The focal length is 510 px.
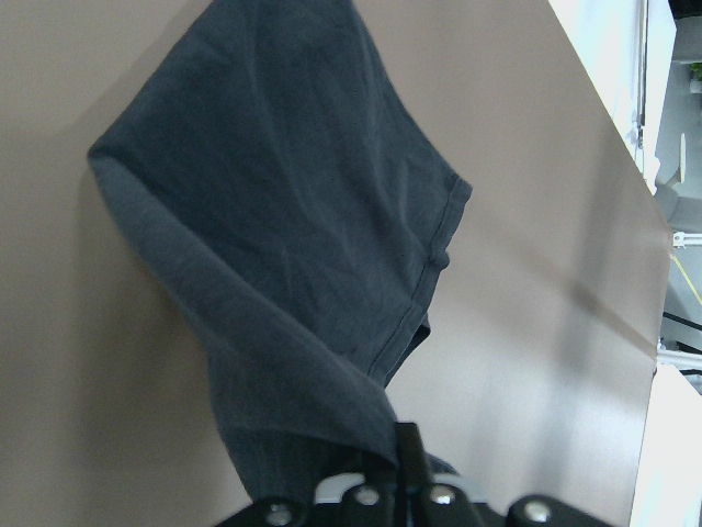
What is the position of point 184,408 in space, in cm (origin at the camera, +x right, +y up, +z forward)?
(-8.9, -7.6, 27.3)

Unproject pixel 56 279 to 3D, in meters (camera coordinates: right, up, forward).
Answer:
(-0.130, -0.006, 0.224)

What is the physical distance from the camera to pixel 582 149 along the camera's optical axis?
0.69 meters

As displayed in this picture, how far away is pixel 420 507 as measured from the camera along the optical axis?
10.7cm

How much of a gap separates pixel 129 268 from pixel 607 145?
2.478 ft

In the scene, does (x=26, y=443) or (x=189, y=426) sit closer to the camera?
(x=26, y=443)

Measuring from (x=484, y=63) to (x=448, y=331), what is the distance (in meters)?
0.26

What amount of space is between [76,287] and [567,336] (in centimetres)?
61.0

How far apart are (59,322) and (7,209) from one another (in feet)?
0.17

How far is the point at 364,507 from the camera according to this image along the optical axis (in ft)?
0.35

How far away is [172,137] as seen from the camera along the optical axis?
0.801ft

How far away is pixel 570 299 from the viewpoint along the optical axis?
681 mm

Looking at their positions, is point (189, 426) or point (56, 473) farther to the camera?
point (189, 426)

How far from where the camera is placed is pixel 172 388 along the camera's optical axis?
0.27 metres

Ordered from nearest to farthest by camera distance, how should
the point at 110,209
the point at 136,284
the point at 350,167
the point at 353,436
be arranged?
the point at 353,436, the point at 110,209, the point at 136,284, the point at 350,167

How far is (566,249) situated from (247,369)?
0.59m

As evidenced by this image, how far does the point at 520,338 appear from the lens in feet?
1.88

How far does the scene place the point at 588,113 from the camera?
70.9 cm

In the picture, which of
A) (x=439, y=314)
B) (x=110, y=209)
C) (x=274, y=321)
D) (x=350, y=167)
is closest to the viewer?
(x=274, y=321)

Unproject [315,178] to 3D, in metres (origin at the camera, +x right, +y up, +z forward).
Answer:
(-0.023, 0.055, 0.322)

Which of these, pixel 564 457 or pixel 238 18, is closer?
pixel 238 18

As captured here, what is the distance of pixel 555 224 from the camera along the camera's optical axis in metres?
0.63

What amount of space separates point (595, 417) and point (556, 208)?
0.35 meters
